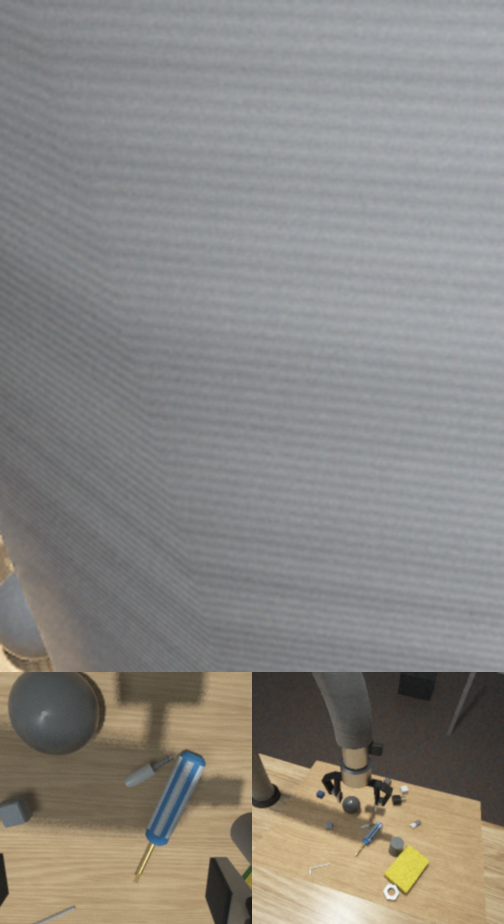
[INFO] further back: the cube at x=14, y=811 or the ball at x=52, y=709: The cube.
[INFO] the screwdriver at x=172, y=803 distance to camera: 9in.
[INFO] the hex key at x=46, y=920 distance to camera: 11in.
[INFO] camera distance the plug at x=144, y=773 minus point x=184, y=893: -2in.
